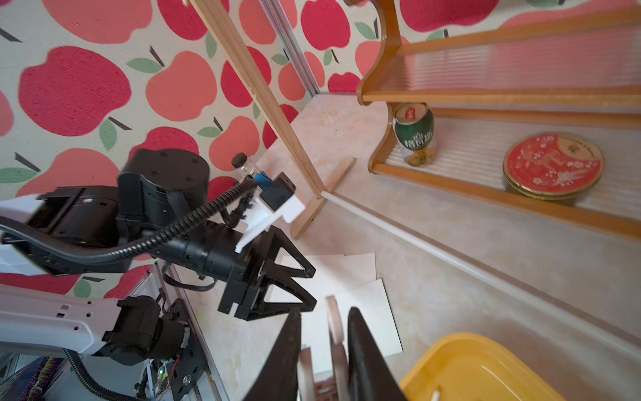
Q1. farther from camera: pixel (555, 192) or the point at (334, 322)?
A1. Pixel (555, 192).

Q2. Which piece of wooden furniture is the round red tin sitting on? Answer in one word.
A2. Shelf

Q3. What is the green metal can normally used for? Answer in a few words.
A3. Holding a drink

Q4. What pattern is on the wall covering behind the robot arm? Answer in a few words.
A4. Red and pink apples

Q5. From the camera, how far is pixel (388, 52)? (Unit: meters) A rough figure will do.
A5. Its depth is about 0.41 meters.

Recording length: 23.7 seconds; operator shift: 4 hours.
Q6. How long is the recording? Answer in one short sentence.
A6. The recording is 23.7 seconds long.

